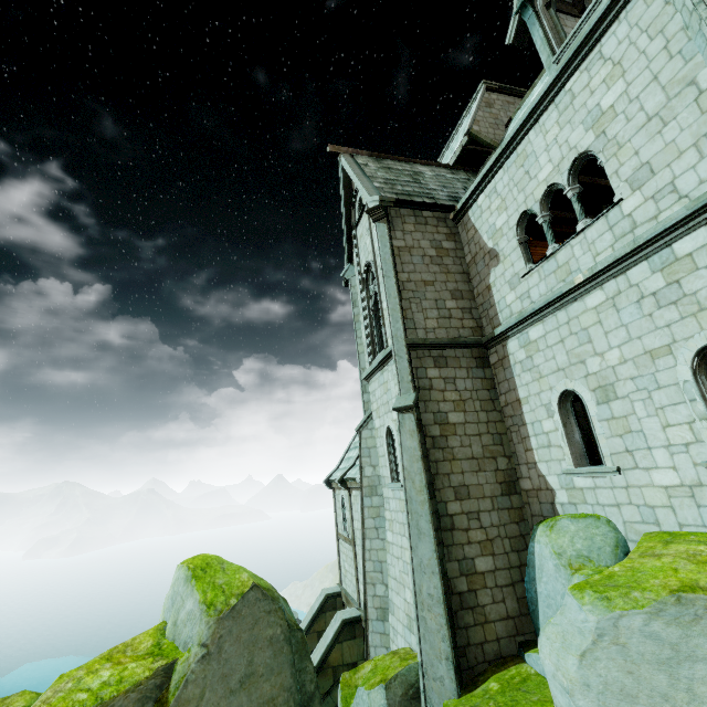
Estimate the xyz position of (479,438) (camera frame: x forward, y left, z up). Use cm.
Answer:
(1077, -385, -257)

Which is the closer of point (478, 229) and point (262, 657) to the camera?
point (262, 657)

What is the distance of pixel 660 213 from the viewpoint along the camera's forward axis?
685 centimetres

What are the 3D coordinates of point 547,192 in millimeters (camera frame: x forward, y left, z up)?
(9586, -5257, 4359)

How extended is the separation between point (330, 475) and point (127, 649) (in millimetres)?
16459

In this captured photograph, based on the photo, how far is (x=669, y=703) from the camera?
13.6 ft

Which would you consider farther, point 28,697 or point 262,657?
point 28,697

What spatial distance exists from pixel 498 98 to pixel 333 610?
27.8m

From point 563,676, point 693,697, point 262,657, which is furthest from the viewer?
point 262,657

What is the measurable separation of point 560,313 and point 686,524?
498cm

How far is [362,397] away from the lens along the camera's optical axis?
14.5 metres

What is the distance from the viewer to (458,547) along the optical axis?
30.8 ft

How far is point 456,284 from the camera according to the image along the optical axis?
12.6m

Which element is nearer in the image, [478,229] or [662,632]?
[662,632]

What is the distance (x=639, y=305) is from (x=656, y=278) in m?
0.58

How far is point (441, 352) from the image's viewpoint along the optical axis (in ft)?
37.6

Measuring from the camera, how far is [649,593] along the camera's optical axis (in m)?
4.84

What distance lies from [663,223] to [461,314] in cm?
605

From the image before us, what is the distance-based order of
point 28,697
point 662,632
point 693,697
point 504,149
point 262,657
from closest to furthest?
1. point 693,697
2. point 662,632
3. point 262,657
4. point 28,697
5. point 504,149

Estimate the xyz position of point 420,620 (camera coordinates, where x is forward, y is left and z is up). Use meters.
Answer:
(8.45, -1.60, -6.38)

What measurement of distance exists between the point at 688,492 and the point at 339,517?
17.1 m

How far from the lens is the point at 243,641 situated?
5562mm

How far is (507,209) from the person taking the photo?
11.0 meters
